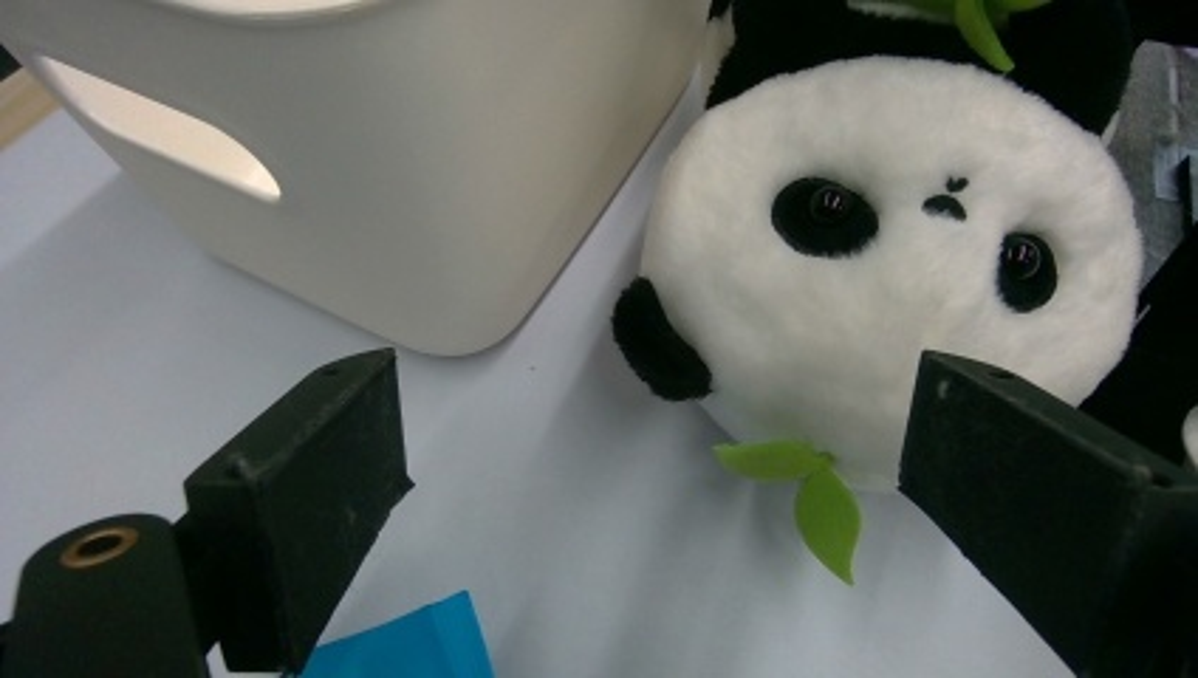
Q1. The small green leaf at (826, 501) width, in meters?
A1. 0.02m

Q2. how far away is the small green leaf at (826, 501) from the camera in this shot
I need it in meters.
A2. 0.17m

